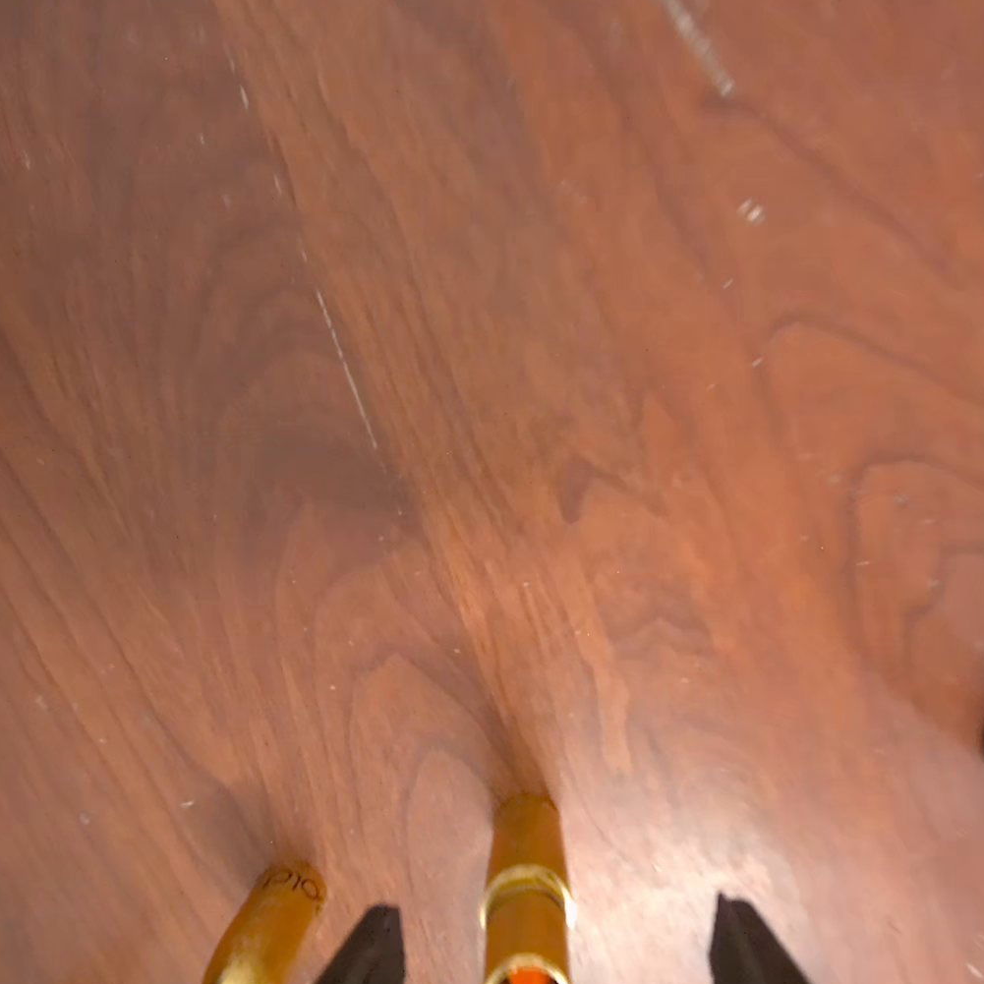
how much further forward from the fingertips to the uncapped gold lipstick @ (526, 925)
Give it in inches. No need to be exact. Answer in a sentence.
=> For the fingertips to be even with the uncapped gold lipstick @ (526, 925), the arm must advance 1 inch.
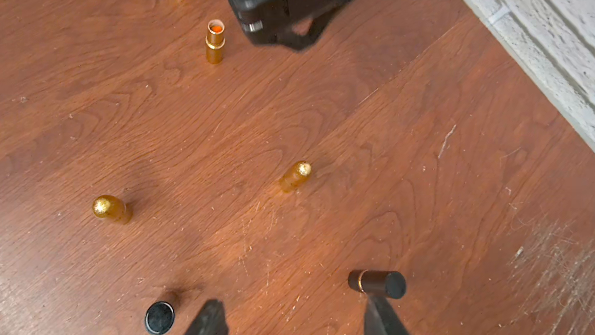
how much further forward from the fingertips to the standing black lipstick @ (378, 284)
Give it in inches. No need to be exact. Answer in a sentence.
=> For the fingertips to be even with the standing black lipstick @ (378, 284), the arm must advance 6 inches.
